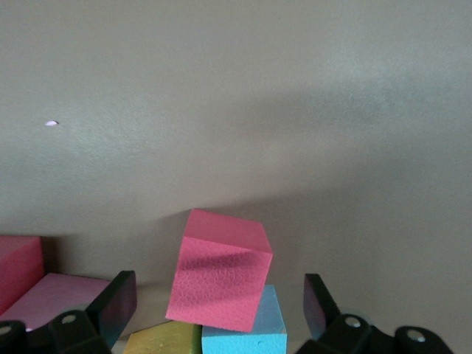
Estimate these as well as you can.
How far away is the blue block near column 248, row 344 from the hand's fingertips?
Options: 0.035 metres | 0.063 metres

0.063 metres

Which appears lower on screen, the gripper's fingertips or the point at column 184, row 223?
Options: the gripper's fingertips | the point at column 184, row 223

the gripper's fingertips

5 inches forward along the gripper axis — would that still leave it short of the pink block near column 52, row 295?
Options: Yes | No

No

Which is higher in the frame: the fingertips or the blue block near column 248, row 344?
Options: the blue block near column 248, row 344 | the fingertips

the fingertips

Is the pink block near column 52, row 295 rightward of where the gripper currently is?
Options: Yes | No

No

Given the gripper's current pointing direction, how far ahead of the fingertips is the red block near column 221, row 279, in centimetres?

2.2 centimetres

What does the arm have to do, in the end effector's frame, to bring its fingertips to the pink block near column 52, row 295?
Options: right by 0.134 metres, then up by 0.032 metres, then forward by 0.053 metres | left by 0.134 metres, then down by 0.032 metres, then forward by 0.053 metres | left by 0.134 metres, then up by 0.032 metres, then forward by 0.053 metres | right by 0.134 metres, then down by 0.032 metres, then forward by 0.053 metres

left by 0.134 metres, then down by 0.032 metres, then forward by 0.053 metres

